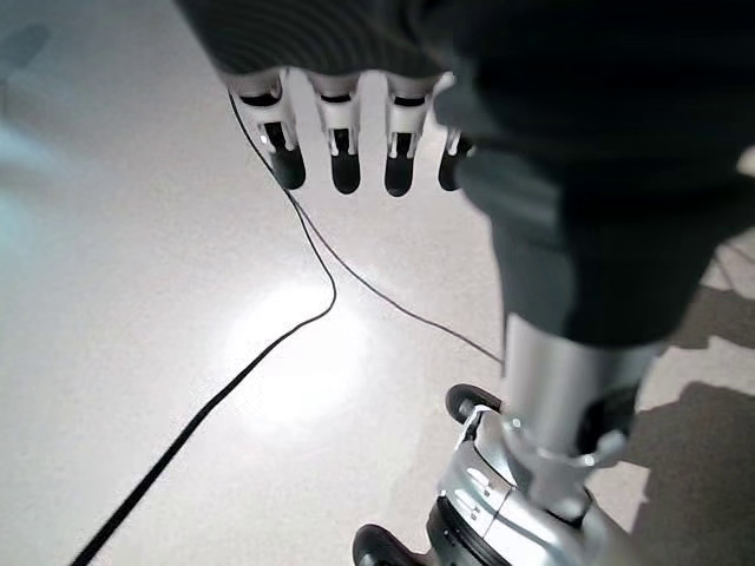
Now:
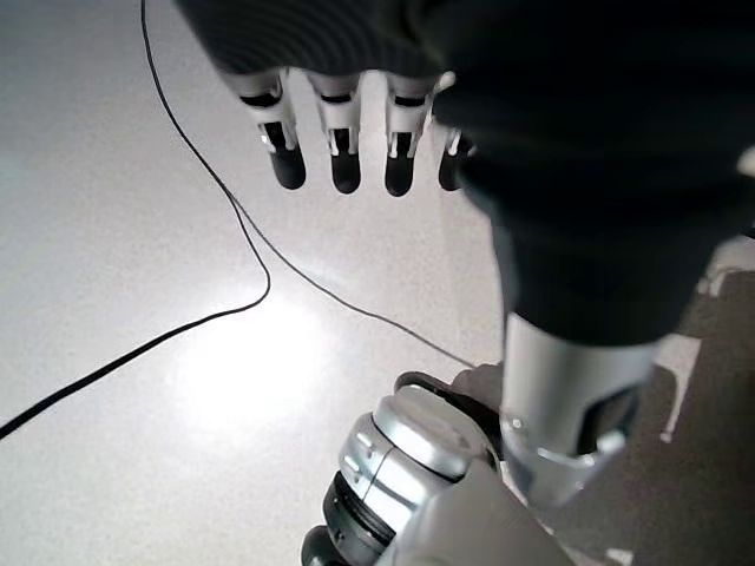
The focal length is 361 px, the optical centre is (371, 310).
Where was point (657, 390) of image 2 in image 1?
[728, 423]
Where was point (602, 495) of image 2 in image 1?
[659, 526]
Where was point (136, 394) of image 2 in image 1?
[205, 385]
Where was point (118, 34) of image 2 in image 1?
[195, 46]
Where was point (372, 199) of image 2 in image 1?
[425, 208]
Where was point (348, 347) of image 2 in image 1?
[400, 355]
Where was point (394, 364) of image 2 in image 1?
[446, 375]
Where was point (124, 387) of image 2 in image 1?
[195, 378]
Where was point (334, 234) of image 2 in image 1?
[391, 242]
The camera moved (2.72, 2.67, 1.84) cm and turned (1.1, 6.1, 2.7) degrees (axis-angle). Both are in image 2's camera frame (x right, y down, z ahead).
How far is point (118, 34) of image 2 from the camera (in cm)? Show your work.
Match in image 1: (195, 46)
Lens distortion: too large to triangulate
Estimated depth ~ 89.7 cm
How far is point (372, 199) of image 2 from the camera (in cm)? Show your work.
Match in image 1: (425, 208)
Lens distortion: small
With the camera's turn undone = (425, 208) rotated by (-1.1, -6.1, -2.7) degrees = (381, 215)
Parallax in y = 215 - 199 = 16 px
Pixels from centre = 215 - 310 = -95 px
Depth = (focal length * move down - pixels from centre * move ahead) / parallax = (361 * 2.67 - (-95) * 1.84) / 16 = (963.87 - (-174.8)) / 16 = 1138.67 / 16 = 71.2 cm
